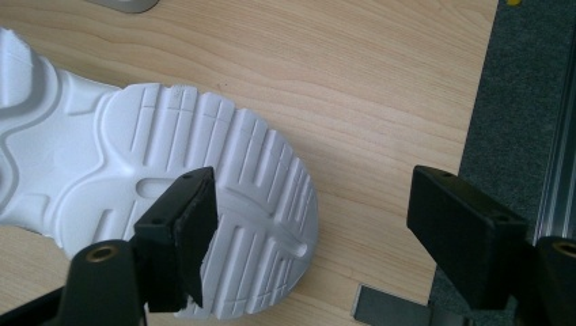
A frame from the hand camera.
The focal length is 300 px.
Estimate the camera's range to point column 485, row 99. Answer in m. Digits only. 0.918
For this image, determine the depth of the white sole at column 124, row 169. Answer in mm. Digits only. 124
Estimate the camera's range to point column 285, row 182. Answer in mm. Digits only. 155
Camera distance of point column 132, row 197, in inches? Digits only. 4.8
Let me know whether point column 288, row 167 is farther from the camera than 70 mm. yes
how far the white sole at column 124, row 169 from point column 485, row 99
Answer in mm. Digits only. 1070
